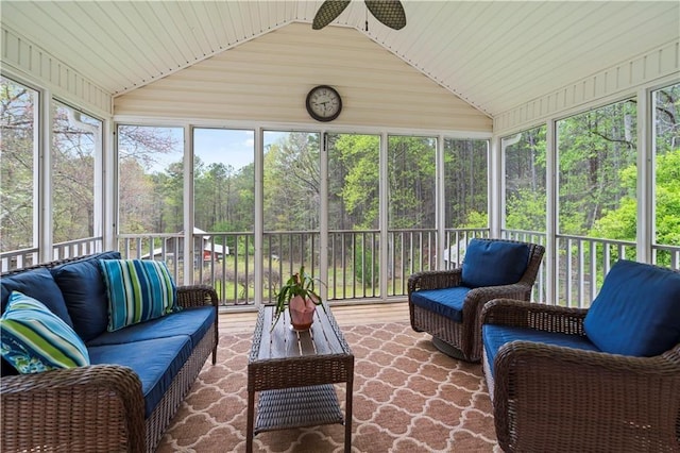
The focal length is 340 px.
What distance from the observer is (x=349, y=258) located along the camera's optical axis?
463cm

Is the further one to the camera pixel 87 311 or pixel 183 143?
pixel 183 143

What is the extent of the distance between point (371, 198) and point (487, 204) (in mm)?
1711

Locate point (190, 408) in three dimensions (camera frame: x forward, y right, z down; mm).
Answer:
(2121, -943, 1151)

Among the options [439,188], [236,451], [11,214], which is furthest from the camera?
[439,188]

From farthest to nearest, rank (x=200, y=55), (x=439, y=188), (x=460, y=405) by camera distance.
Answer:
(x=439, y=188), (x=200, y=55), (x=460, y=405)

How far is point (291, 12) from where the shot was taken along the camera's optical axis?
3938 mm

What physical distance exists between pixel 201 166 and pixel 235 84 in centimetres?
107

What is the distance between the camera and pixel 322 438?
1854 mm

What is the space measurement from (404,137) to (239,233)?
2511 mm

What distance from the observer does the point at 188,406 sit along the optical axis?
214 cm

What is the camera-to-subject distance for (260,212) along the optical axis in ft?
13.7

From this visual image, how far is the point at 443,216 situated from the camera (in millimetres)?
4652

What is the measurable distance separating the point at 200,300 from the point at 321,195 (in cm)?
214

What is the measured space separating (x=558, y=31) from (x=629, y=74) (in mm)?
692

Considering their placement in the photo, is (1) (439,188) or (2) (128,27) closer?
(2) (128,27)

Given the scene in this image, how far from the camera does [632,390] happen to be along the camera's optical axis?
1440 millimetres

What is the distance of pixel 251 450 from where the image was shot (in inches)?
65.0

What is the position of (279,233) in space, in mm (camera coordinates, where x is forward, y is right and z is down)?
(4320, -772, 89)

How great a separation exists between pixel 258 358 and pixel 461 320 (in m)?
1.64

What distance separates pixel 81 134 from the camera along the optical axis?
136 inches

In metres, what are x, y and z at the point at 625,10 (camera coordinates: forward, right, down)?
(2.49, 2.11, -1.60)

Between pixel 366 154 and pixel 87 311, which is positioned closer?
pixel 87 311
